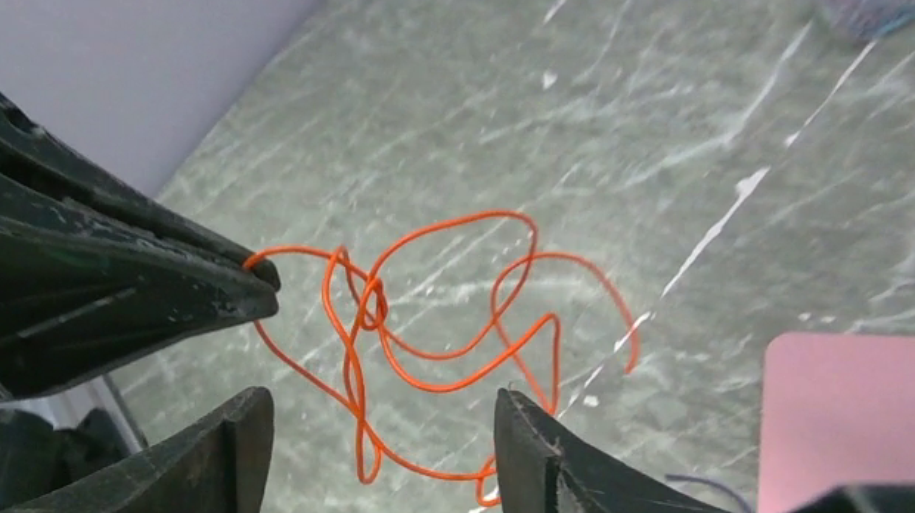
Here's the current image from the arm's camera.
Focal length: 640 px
1. What is the separation between the fingertips and the pink board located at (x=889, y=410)?
a) 18 in
b) 11 in
b
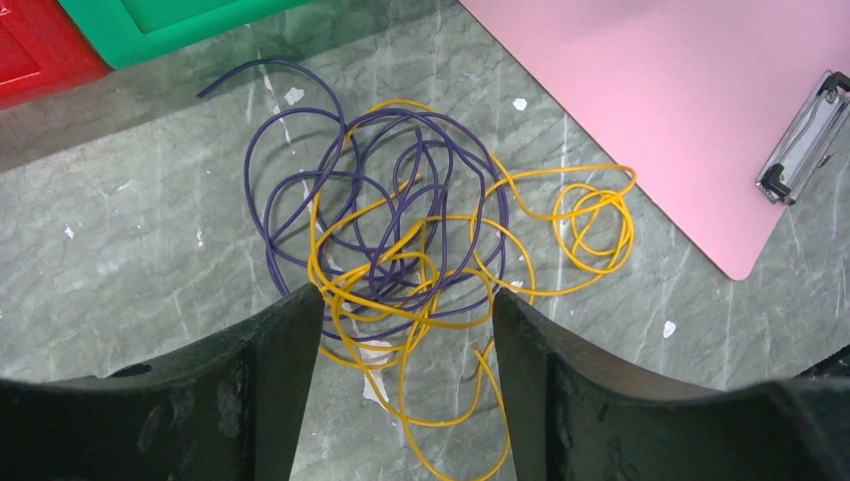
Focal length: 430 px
2. What is the separation between the fingertips and the red bin located at (x=51, y=62)?
a) 5 in
b) 9 in
a
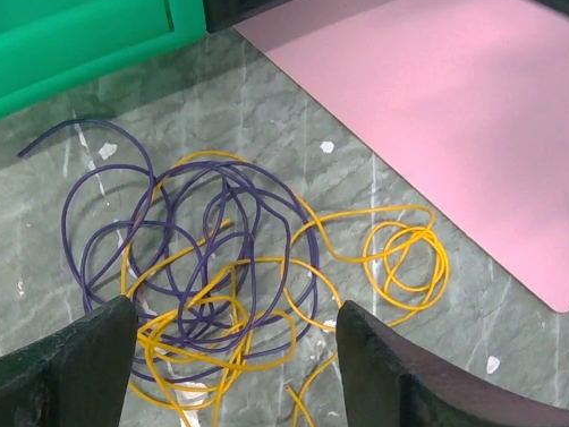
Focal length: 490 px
3. What is the separation between the fingertips and the pink sheet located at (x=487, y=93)?
a) 2 in
b) 9 in
c) 4 in
d) 20 in
b
